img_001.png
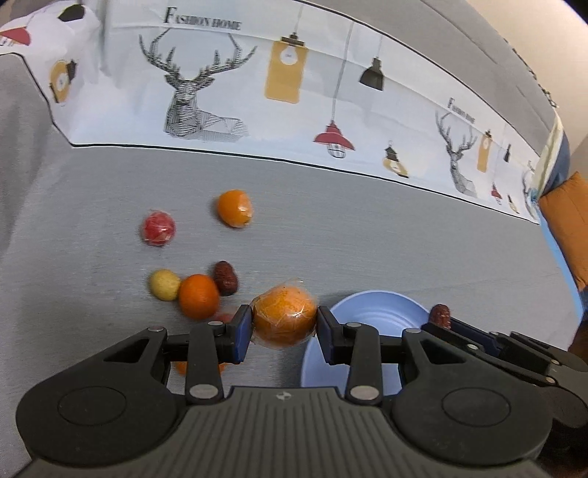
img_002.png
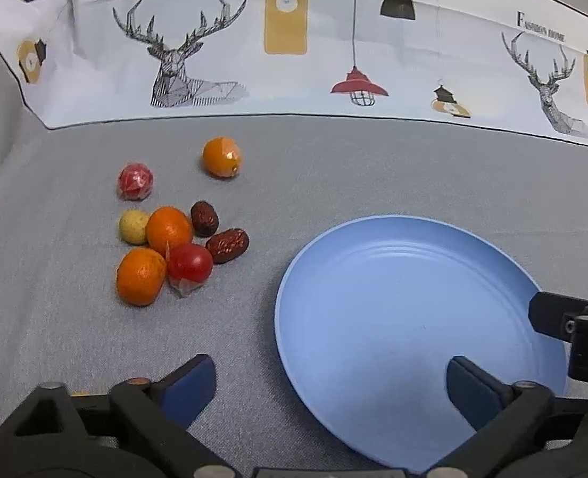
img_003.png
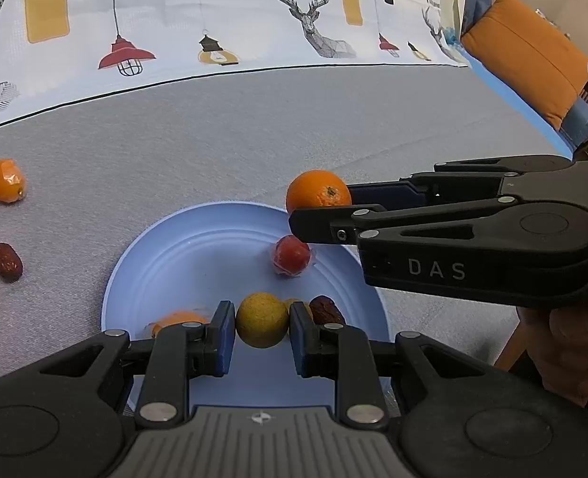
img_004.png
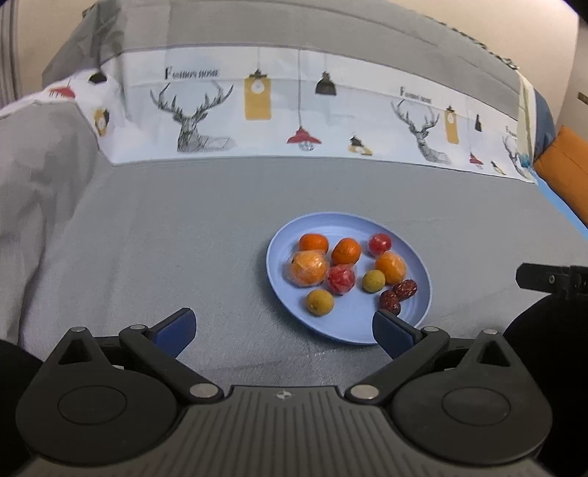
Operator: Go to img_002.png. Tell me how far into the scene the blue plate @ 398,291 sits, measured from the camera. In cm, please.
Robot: 27.2
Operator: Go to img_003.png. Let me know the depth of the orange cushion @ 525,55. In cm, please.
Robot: 101.0
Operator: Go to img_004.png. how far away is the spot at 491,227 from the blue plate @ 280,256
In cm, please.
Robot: 47.2
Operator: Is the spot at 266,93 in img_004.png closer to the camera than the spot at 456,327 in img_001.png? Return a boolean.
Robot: False
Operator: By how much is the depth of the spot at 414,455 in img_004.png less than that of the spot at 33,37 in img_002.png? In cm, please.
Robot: 33.4
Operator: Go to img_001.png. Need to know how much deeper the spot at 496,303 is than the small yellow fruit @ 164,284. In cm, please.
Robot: 17.4
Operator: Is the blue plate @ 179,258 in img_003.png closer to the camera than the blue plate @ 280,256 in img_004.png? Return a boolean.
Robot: True
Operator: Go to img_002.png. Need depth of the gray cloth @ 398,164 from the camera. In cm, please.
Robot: 40.5
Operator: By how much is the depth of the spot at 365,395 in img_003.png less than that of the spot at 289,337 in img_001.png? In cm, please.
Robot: 6.6
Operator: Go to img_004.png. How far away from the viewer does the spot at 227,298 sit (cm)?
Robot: 28.1
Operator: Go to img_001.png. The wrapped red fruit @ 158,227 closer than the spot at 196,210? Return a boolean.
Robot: True
